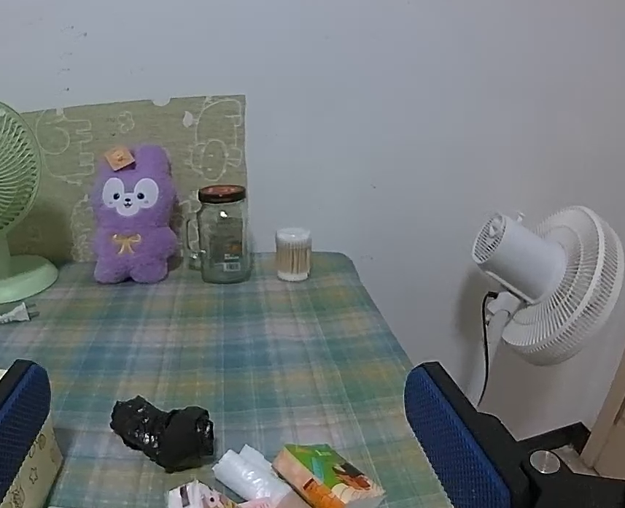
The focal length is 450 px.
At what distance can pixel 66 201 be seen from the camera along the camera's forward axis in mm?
701

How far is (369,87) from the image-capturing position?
0.736 metres

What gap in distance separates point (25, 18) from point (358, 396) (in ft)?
2.520

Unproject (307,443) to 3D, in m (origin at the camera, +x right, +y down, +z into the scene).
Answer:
(0.000, 0.164, 0.368)

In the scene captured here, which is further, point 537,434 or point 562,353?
point 537,434

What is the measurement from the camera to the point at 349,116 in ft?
2.448

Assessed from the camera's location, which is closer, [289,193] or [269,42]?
[269,42]

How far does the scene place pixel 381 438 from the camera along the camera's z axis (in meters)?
0.375

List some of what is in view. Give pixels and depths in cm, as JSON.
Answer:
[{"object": "plaid table", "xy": [231, 335], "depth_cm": 53.6}, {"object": "white fan", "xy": [552, 281], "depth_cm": 68.8}, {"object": "crumpled black bag", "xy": [165, 430], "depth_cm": 32.2}]

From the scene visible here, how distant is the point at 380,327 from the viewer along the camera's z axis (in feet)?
1.864

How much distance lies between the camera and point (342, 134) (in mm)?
755

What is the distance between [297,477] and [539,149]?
2.688 ft

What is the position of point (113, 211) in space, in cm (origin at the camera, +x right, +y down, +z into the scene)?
(-30.2, -6.5, 63.7)

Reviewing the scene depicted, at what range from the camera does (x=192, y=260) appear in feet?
2.456

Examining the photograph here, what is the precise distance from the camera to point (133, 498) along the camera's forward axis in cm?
29.2

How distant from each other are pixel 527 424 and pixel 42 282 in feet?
4.124

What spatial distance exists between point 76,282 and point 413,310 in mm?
641

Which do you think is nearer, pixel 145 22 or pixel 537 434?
pixel 145 22
